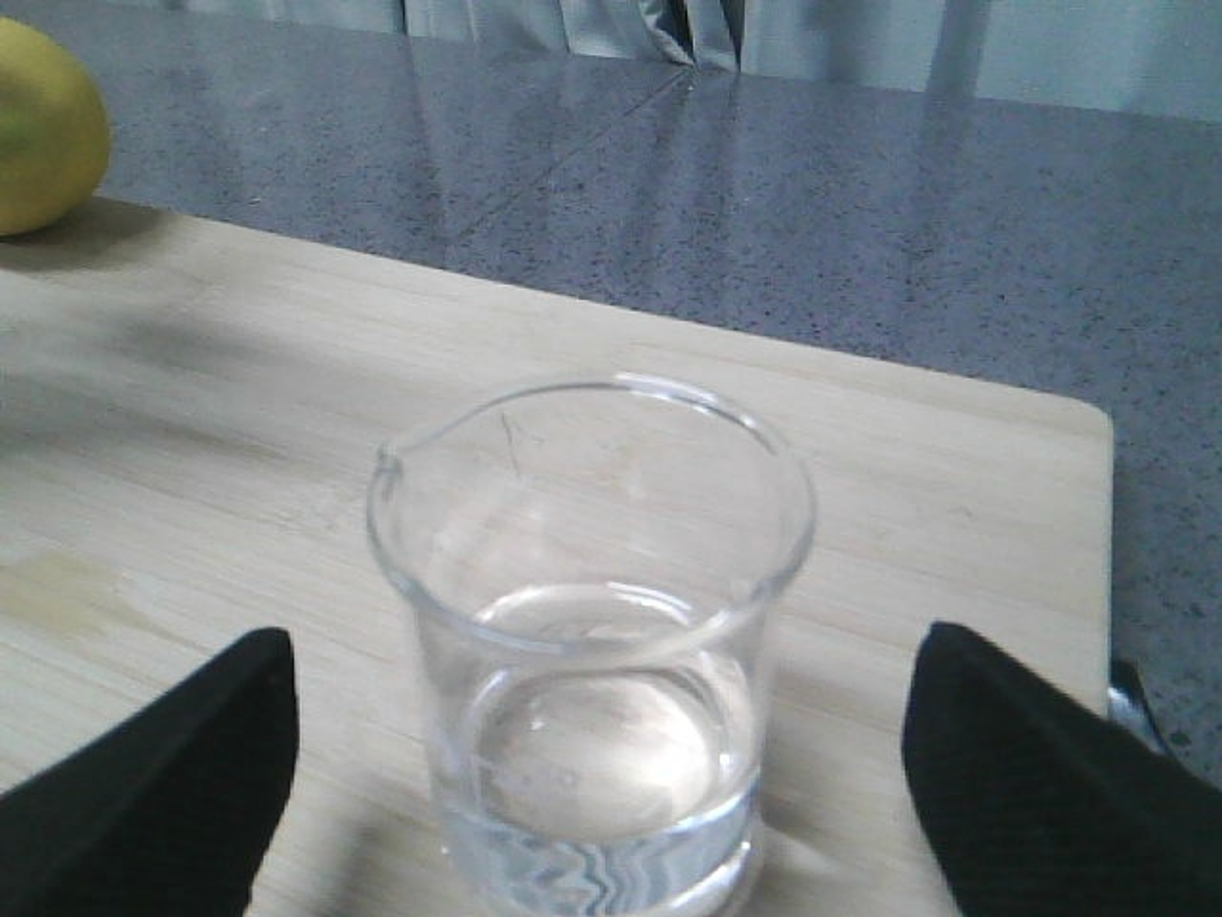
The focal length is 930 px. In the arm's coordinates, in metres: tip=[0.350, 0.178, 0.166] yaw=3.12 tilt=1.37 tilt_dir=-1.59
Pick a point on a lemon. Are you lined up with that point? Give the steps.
Lemon: at (52, 115)
Going straight down, the gripper lands at: (631, 838)
Error right in the picture ≈ -0.160 m
Error up in the picture ≈ 0.205 m
Picture right, in the arm's axes = (cos(yaw), sin(yaw)) = (cos(3.12), sin(3.12)) = (-1.000, 0.022)
Picture up, in the arm's axes = (-sin(yaw), cos(yaw)) = (-0.022, -1.000)
Move = error right × picture right + error up × picture up = -0.160 × (-1.000, 0.022) + 0.205 × (-0.022, -1.000) = (0.155, -0.209) m
New position = tip + move = (0.350, 0.178) + (0.155, -0.209) = (0.505, -0.031) m
Distance to move = √(0.155² + (-0.209)²) = 0.260 m
Lined up (within 0.02 m)? 0.260 ≥ 0.02, so no
